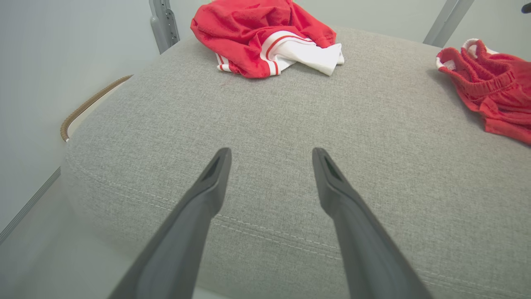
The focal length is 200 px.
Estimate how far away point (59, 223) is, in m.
0.46
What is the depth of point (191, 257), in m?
0.07
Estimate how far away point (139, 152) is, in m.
0.20
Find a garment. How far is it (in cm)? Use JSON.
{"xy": [262, 35], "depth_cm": 27.2}
